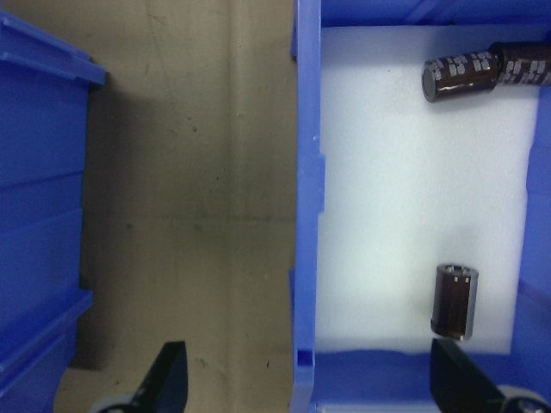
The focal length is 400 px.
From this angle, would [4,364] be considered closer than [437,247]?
Yes

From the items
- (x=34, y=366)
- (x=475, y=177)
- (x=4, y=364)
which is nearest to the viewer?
(x=4, y=364)

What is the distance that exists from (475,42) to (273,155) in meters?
0.18

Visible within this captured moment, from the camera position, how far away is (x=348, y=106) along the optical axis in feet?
1.07

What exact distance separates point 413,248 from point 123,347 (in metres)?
0.28

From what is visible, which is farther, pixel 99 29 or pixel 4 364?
pixel 99 29

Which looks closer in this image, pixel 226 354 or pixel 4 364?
pixel 4 364

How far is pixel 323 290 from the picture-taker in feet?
1.13

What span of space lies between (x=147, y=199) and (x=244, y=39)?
0.514 ft

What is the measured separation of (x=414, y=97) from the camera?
12.78 inches

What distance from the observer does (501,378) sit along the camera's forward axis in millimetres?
327

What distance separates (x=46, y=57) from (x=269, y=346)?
0.936ft

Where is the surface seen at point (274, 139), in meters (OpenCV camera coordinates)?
(-0.004, -0.056, 0.335)

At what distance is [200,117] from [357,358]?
24.7cm

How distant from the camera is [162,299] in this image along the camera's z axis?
35.8 cm

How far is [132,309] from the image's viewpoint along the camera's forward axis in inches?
14.16

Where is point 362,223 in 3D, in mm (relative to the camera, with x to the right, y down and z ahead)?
(71, 15, 339)

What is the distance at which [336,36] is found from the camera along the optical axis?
31.7cm

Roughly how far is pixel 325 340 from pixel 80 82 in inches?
11.62

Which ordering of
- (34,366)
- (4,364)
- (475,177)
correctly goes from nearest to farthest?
(4,364) → (34,366) → (475,177)

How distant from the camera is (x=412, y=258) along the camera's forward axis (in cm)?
34.3

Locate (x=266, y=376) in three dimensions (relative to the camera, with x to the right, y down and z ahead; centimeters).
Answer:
(-1.2, 15.8, 36.9)

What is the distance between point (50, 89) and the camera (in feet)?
0.89
